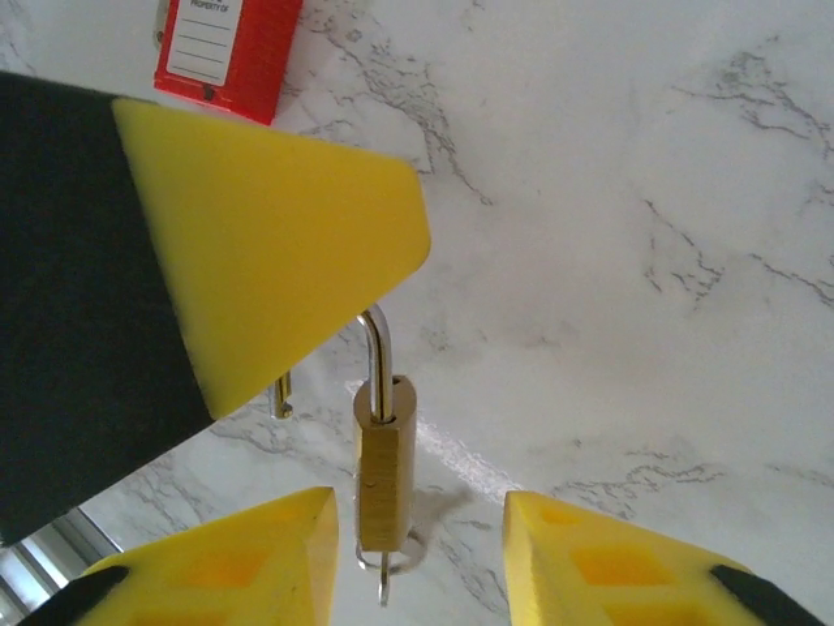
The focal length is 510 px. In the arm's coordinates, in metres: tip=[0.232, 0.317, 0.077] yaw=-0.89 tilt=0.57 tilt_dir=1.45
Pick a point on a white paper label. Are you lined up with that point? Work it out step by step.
White paper label: pixel (206, 22)
Where the gripper would land: (419, 515)
Error right in the picture ≈ -0.092 m
Error up in the picture ≈ 0.129 m
Picture right, in the arm's axes = (cos(yaw), sin(yaw)) = (cos(-0.89), sin(-0.89)) = (0.629, -0.777)
Picture up, in the arm's axes = (-sin(yaw), cos(yaw)) = (0.777, 0.629)
Move = error right * picture right + error up * picture up = -0.092 * (0.629, -0.777) + 0.129 * (0.777, 0.629) = (0.042, 0.153) m
Target = tip + move = (0.232, 0.317) + (0.042, 0.153) = (0.274, 0.470) m
Distance to move = sqrt(0.042^2 + 0.153^2) = 0.159 m
Lined up (within 0.02 m)? 0.159 >= 0.02, so no
